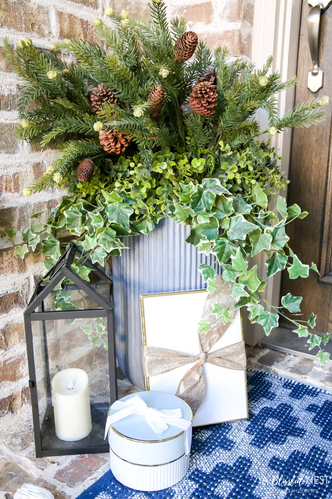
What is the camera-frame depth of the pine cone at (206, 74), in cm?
83.1
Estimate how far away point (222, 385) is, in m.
0.905
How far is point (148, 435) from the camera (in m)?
0.758
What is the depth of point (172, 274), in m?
0.936
